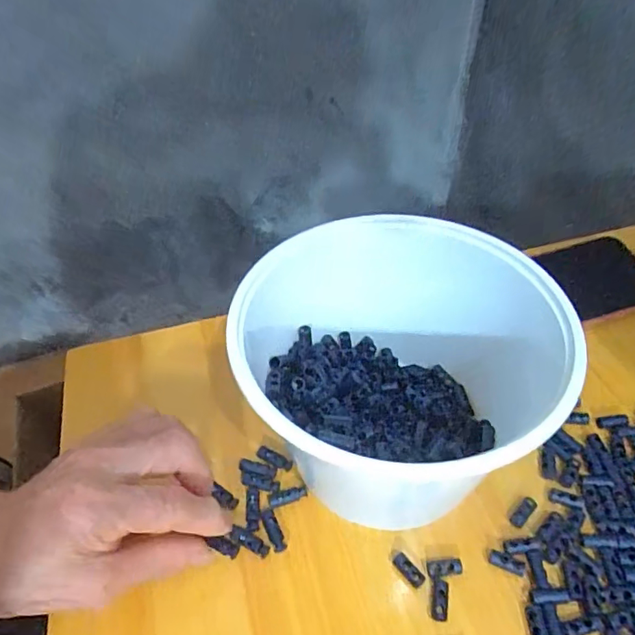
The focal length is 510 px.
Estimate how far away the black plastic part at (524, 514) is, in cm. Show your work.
Opposite edges: (532, 498), (512, 525)
Actual size ~ 1.9 cm
Apparent size = sqrt((532 - 512)**2 + (525 - 498)**2) = 34 px
Distance from the camera = focal length * actual size / apparent size = 510 * 1.9 / 34 = 28.5 cm
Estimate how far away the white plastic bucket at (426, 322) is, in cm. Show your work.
Opposite edges: (301, 477), (562, 290)
Actual size ~ 17.9 cm
Apparent size = sqrt((562 - 301)**2 + (477 - 290)**2) = 321 px
Distance from the camera = focal length * actual size / apparent size = 510 * 17.9 / 321 = 28.4 cm
